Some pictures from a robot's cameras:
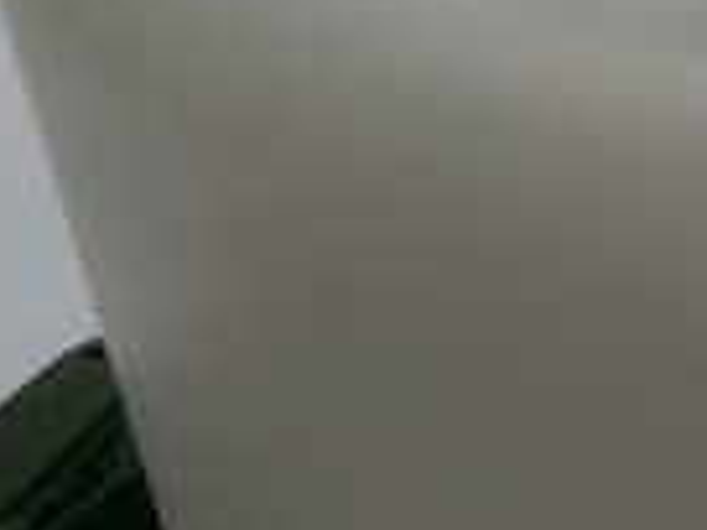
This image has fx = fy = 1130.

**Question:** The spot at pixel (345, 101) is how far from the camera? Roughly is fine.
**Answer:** The depth is 5 centimeters.

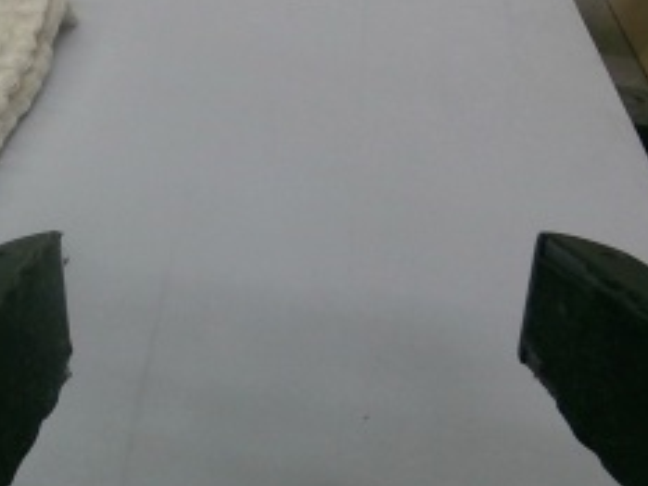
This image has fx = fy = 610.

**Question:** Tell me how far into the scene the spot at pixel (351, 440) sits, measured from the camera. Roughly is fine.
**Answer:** Maybe 14 centimeters.

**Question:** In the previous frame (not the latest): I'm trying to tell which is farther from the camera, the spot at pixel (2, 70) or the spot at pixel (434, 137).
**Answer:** The spot at pixel (2, 70) is the farther one.

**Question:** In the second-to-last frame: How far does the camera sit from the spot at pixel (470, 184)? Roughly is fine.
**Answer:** Looks like 5 centimeters.

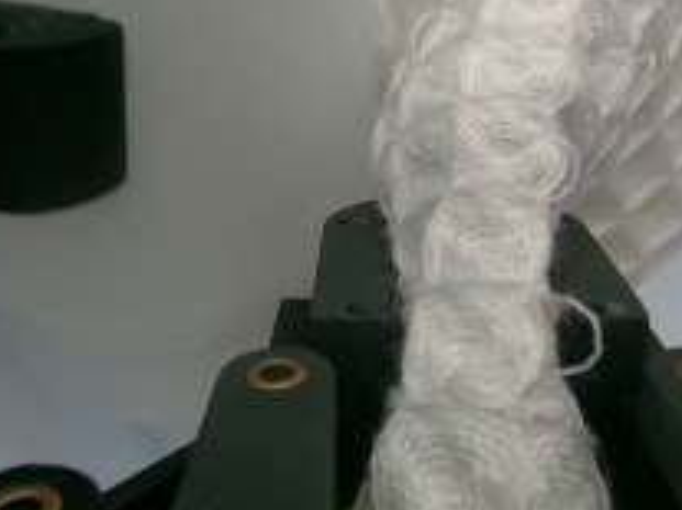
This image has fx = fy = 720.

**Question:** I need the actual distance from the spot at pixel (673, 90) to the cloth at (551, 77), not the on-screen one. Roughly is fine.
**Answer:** Close to 5 centimeters.

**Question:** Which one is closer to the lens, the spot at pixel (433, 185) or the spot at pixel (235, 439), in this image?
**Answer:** The closer one is the spot at pixel (235, 439).

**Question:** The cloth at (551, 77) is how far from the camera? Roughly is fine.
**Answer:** The cloth at (551, 77) sits about 9 centimeters away.

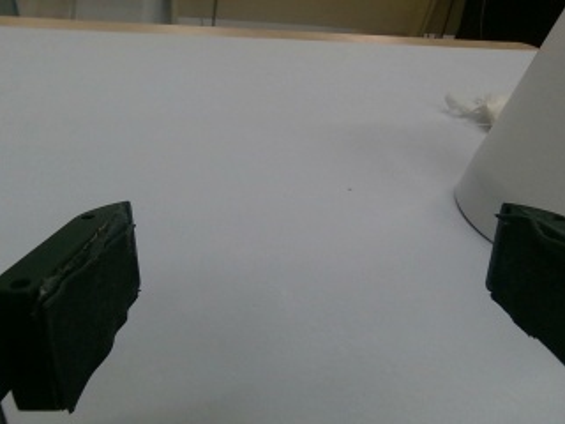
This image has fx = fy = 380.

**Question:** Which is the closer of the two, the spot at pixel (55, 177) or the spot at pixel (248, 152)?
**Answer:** I'd say the spot at pixel (55, 177).

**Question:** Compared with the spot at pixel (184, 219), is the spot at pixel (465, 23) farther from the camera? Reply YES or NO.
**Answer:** YES

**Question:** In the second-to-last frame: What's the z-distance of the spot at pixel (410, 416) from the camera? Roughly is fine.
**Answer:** 7 centimeters or so.

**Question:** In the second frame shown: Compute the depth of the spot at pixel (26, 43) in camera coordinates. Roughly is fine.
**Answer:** The camera is 20 centimeters from the spot at pixel (26, 43).

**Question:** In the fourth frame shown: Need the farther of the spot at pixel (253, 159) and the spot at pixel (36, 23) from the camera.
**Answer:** The spot at pixel (36, 23) is the more distant one.

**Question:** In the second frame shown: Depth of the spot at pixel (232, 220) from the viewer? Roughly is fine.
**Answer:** Maybe 18 centimeters.

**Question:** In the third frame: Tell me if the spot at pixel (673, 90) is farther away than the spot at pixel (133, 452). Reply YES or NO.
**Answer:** NO

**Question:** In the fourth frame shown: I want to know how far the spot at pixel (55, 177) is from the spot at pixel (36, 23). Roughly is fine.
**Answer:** The distance is about 29 centimeters.

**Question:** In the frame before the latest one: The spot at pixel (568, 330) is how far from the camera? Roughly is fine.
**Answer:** Roughly 8 centimeters from the viewpoint.

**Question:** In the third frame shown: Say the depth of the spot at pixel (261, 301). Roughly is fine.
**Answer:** Approximately 16 centimeters.

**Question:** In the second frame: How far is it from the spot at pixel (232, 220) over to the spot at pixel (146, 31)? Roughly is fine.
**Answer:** Estimated: 12 centimeters.

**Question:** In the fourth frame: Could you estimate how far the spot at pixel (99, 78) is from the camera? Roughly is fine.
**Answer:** Looks like 28 centimeters.

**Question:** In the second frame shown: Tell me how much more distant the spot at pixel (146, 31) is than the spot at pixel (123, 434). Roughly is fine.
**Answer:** 12 centimeters behind.

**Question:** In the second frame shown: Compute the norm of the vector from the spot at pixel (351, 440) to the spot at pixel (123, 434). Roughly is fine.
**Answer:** 5 centimeters

